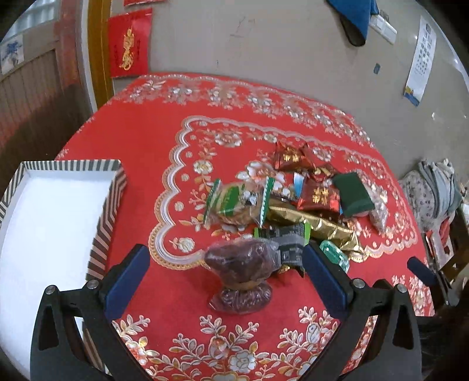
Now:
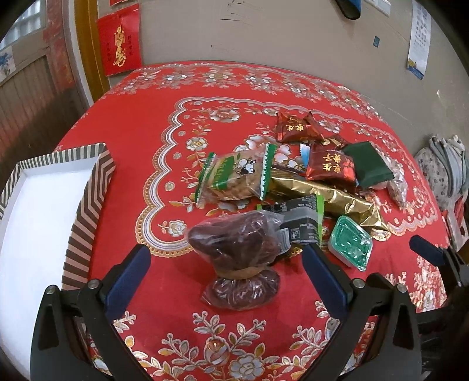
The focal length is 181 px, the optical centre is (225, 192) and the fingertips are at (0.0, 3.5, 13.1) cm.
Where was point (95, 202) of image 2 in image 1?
[110, 217]
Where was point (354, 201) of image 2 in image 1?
[336, 229]
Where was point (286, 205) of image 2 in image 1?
[279, 231]
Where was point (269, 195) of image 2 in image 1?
[266, 221]
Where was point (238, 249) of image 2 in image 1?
[244, 268]
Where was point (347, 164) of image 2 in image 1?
[333, 197]
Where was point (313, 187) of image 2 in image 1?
[302, 216]
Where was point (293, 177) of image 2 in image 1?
[286, 207]
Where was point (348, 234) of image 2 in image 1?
[329, 256]
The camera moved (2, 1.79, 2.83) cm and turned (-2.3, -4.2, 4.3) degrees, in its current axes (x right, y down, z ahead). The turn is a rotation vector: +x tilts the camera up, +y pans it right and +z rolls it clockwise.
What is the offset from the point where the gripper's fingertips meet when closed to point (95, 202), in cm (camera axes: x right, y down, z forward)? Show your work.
Same point in image 1: (110, 217)
Lens distortion: too large to triangulate
Estimated depth ≈ 14.3 cm
Right of the camera ≈ -12.7 cm
Down from the camera ≈ 1.0 cm
From the fingertips = (right, down, depth) − fingertips = (-12.7, 1.0, 14.3) − (0.0, 3.5, 13.1) = (-12.7, -2.5, 1.2) cm
Between the fingers? no
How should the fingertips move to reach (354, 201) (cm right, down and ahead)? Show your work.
Same point in image 1: (336, 229)
Lens distortion: too large to triangulate
Estimated depth ≈ 15.2 cm
Right of the camera ≈ 13.3 cm
Down from the camera ≈ 1.0 cm
From the fingertips = (right, down, depth) − fingertips = (13.3, 1.0, 15.2) − (0.0, 3.5, 13.1) = (13.3, -2.5, 2.1) cm
Between the fingers? no
